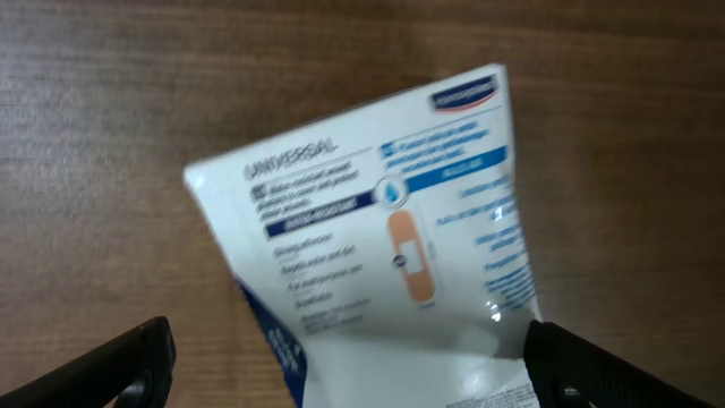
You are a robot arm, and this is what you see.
Q: I need to know which of point (x=219, y=183) and point (x=79, y=379) is farther from the camera.
(A) point (x=219, y=183)
(B) point (x=79, y=379)
A: (A)
Q: Tell me if point (x=181, y=104) is nearer to the camera than 240 mm.
(A) No
(B) Yes
A: (B)
Q: Tell me the distance from the camera to point (x=676, y=372).
(A) 162 mm
(B) 89 mm
A: (A)
Q: I'm trying to figure out how much farther back point (x=604, y=22) is than point (x=348, y=144). Any idea?
(A) 21 mm
(B) 44 mm
(C) 91 mm
A: (B)
